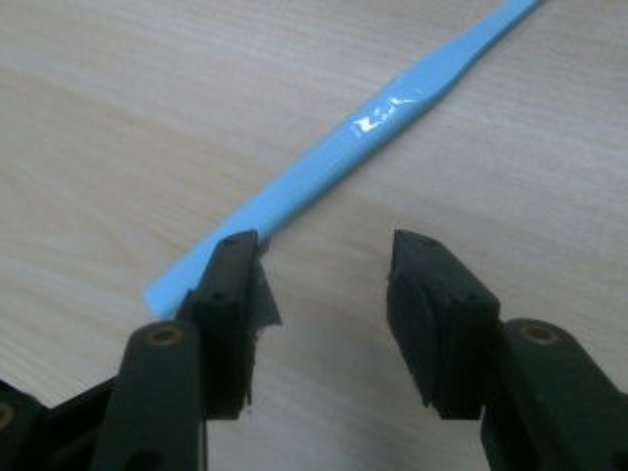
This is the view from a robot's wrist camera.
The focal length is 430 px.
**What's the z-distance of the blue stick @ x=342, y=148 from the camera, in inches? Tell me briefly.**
Relative to the camera, the blue stick @ x=342, y=148 sits at a depth of 5.0 inches.

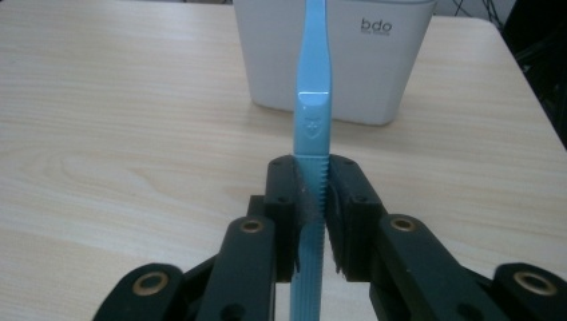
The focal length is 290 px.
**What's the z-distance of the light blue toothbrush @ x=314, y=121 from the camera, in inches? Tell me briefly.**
Relative to the camera, the light blue toothbrush @ x=314, y=121 sits at a depth of 3.6 inches.

